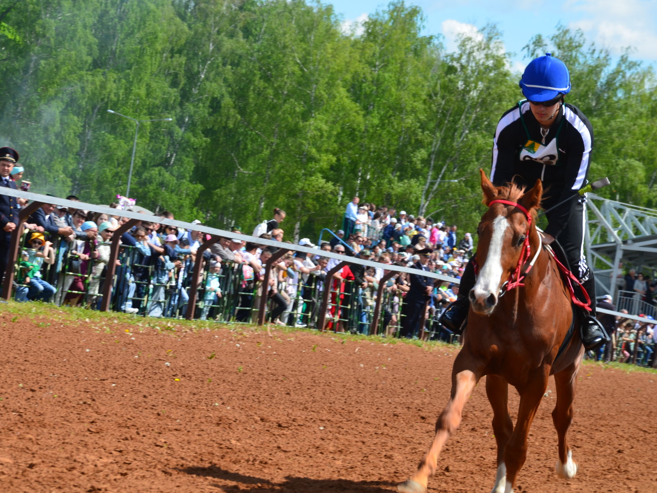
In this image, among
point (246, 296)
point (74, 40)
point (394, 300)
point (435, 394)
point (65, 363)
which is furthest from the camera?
point (74, 40)

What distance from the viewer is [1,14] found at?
3113 inches

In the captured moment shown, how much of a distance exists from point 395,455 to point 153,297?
12122mm

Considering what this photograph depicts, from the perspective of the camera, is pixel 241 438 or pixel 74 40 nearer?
pixel 241 438

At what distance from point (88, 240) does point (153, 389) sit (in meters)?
8.20

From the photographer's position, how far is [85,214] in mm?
23507

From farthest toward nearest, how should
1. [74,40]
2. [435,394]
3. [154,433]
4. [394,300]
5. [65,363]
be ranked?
[74,40]
[394,300]
[435,394]
[65,363]
[154,433]

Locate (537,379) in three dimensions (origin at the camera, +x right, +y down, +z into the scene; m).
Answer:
(1.40, 0.89, 10.26)

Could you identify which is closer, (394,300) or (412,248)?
(394,300)

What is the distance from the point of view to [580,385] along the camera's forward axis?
89.4ft

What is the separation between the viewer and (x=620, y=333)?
46092 millimetres

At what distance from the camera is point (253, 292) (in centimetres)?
2665

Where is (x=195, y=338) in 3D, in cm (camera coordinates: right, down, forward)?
(-180, 125, 2065)

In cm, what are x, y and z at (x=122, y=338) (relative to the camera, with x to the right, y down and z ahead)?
(-248, 111, 1836)

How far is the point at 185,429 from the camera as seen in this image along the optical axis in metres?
11.7

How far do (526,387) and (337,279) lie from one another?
20184mm

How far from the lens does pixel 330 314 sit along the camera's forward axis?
100 ft

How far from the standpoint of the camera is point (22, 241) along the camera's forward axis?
2004cm

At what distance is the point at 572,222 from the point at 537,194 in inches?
103

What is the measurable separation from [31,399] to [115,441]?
5.08 feet

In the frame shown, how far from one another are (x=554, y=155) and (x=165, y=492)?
4796 millimetres

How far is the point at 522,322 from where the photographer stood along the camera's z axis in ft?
33.3

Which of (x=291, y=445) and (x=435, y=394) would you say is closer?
(x=291, y=445)
